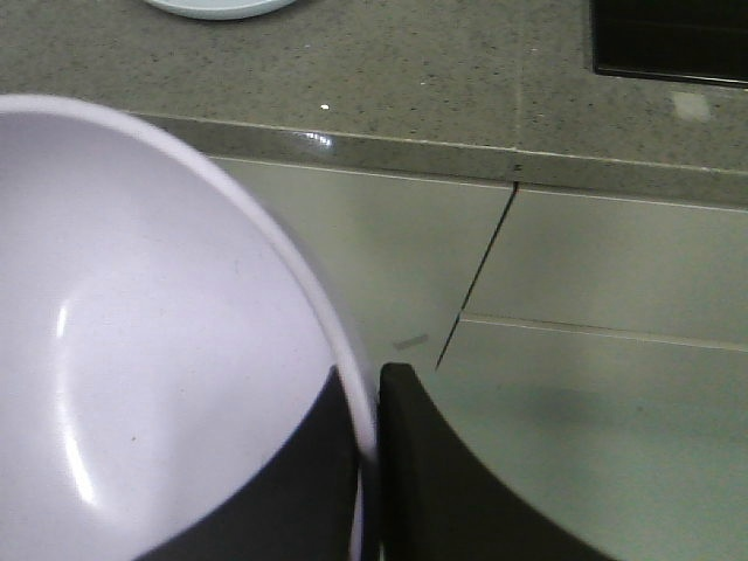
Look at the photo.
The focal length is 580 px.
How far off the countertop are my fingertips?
25.5 cm
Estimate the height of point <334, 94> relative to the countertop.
0.0 cm
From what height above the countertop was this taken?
37.7 cm
